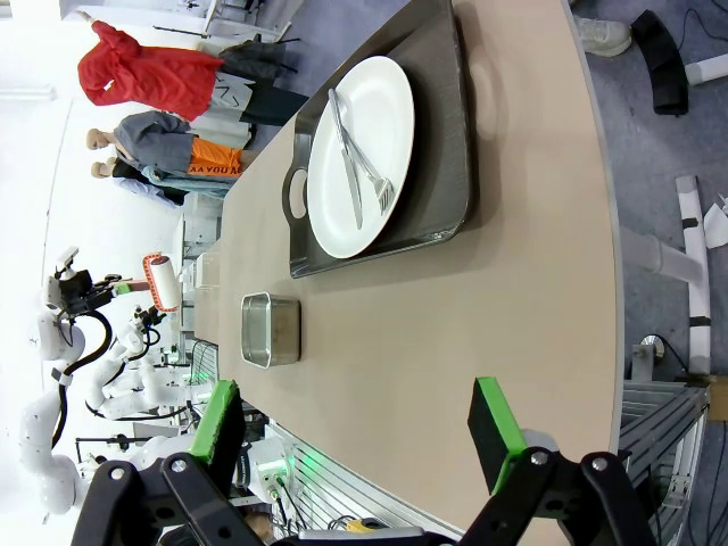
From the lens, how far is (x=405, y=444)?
1.359ft

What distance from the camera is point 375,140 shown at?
46.8cm

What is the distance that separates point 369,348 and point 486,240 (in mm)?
211

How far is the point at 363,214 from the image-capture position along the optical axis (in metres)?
0.49

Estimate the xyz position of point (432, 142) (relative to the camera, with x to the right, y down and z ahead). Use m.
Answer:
(0.069, -0.141, 0.401)

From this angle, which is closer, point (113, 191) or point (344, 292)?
point (344, 292)

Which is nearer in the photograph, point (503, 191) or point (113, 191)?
point (503, 191)

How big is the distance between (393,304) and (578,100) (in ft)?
0.92

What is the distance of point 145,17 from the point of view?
2.80 meters

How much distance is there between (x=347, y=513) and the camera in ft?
2.60

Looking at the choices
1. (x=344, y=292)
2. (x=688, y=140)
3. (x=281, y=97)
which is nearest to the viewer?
(x=344, y=292)

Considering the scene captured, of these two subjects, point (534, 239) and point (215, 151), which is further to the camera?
point (215, 151)

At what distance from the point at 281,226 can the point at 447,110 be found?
462 mm

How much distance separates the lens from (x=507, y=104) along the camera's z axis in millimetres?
319

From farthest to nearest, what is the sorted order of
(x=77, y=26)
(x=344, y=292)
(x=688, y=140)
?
(x=77, y=26) → (x=688, y=140) → (x=344, y=292)

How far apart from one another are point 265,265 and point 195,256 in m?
3.82

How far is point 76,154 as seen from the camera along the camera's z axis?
154.70 inches

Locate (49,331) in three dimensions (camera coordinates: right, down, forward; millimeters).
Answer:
(-696, 112, 714)

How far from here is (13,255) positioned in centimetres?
351.5

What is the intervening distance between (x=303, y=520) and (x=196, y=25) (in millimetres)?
3920

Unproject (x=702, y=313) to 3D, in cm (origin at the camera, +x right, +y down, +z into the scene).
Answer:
(84.9, 8.2, 78.7)

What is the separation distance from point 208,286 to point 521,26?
2.16 meters

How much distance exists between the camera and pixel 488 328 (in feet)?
1.09
